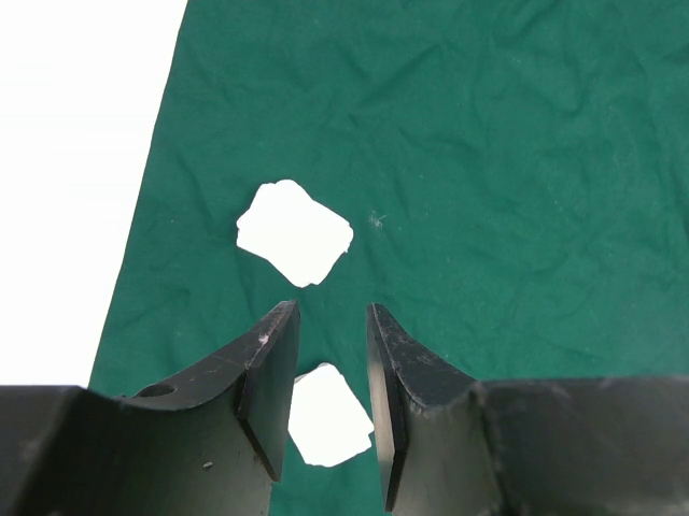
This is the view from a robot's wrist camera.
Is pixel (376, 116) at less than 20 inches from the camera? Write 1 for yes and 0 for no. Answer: 1
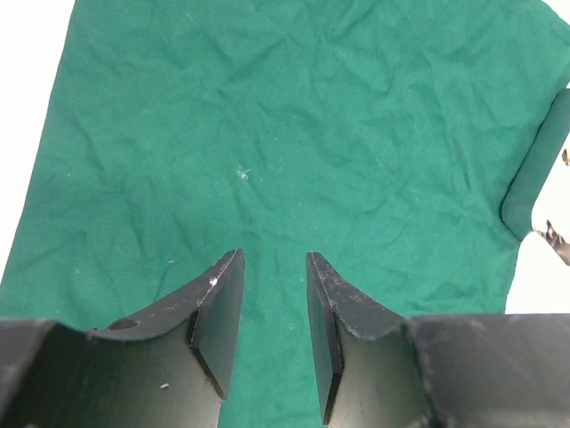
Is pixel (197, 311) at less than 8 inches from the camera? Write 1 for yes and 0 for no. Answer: 1
